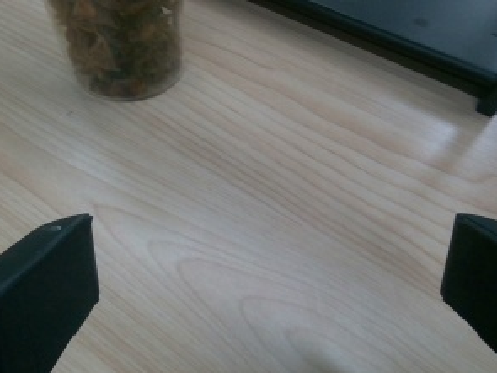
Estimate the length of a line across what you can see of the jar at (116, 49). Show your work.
Physical size: about 5.4 cm
Endpoints: (68, 49), (179, 49)
Size in the image = 179 - 68 = 111 px
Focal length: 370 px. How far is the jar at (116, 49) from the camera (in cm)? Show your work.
Depth = focal length * physical size / size in the image = 370 * 5.4 / 111 = 18.0 cm
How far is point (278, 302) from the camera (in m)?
0.15
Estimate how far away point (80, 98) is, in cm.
19.4
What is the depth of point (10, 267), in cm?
6.2
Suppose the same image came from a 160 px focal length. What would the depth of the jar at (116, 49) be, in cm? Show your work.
Depth = focal length * physical size / size in the image = 160 * 5.4 / 111 = 7.8 cm
